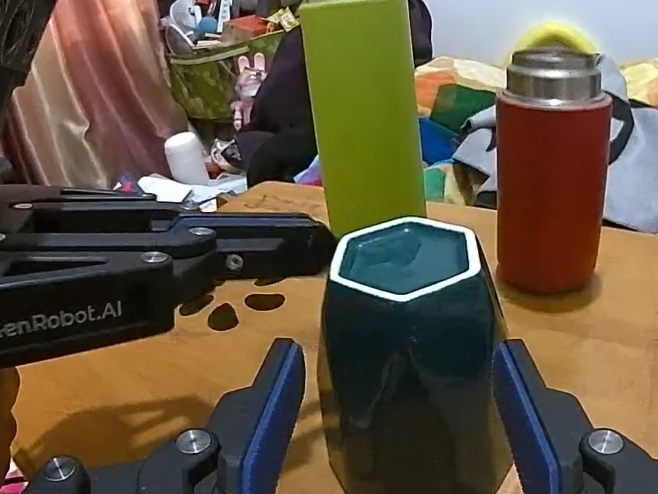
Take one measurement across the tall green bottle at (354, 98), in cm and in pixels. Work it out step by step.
Real span ≈ 6.0 cm
Endpoints: (311, 104), (415, 91)
Apparent span = √((415 - 311)² + (104 - 91)²) = 105 px
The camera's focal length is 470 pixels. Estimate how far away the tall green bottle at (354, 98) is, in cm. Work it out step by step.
Distance = focal length · real span / apparent span = 470 · 6.0 / 105 = 26.9 cm
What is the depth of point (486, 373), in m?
0.129
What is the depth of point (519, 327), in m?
0.236
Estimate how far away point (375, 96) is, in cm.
25.0
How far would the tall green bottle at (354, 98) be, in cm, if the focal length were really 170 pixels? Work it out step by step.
Distance = focal length · real span / apparent span = 170 · 6.0 / 105 = 9.7 cm
